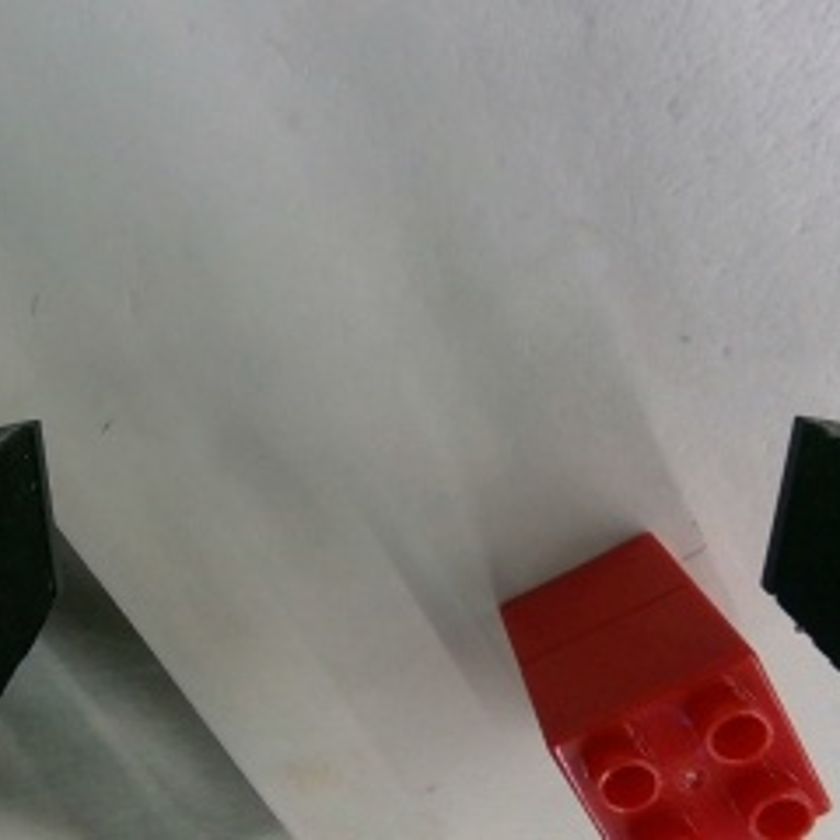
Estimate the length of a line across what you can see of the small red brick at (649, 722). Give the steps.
Physical size ≈ 3.0 cm
Opposite edges: (562, 768), (761, 665)
Size in pixels = √((761 − 562)² + (768 − 665)²) = 224 px
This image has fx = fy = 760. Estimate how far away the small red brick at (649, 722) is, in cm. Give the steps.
Distance = focal length × physical size ÷ size in pixels = 760 × 3.0 ÷ 224 = 10.2 cm
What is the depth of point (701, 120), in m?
0.12
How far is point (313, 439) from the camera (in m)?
0.13
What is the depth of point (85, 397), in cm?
12.9
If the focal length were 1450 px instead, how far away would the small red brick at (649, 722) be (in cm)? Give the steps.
Distance = focal length × physical size ÷ size in pixels = 1450 × 3.0 ÷ 224 = 19.4 cm
